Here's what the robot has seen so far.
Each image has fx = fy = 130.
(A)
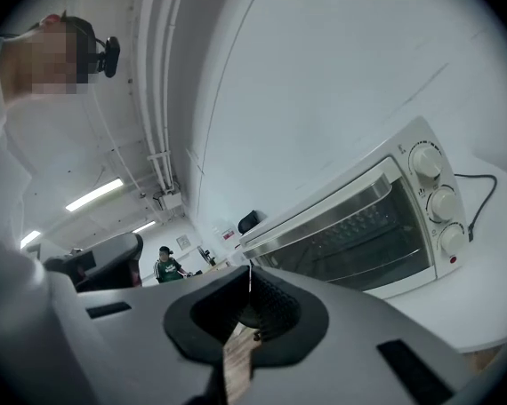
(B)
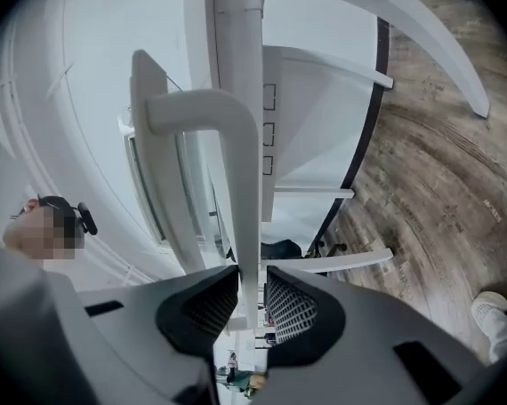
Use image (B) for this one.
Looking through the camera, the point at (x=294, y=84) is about 0.491 meters away.
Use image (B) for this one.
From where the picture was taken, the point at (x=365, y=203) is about 0.699 meters away.
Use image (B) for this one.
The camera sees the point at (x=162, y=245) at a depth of 0.367 meters.
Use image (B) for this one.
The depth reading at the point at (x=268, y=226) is 1.191 meters.
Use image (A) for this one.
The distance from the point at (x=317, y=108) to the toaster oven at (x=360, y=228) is 0.556 meters.
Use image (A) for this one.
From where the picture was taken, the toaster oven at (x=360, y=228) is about 0.344 meters away.
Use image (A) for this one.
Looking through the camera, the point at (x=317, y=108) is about 0.526 meters away.
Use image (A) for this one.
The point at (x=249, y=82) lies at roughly 0.711 meters from the camera.
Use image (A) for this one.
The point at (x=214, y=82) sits 0.935 meters from the camera.
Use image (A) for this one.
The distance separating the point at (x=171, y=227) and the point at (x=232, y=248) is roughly 4.322 meters.
